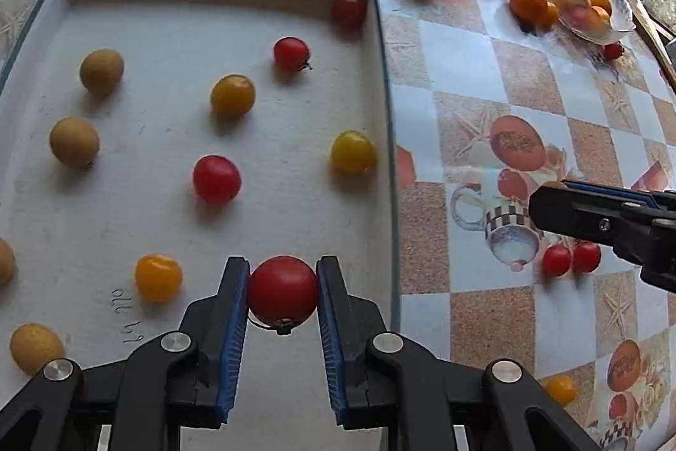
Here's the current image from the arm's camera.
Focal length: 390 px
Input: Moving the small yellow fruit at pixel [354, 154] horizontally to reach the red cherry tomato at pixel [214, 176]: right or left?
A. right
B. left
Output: B
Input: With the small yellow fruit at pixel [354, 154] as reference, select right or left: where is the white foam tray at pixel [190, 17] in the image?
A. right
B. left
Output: B
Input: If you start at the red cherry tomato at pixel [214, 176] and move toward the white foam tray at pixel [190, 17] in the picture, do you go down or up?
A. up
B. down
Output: A
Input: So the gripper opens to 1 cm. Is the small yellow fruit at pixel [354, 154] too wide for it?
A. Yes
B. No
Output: A
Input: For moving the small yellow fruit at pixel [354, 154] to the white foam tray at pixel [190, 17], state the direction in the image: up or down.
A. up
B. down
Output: A
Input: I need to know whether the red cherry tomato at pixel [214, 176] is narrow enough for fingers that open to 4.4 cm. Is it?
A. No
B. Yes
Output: B
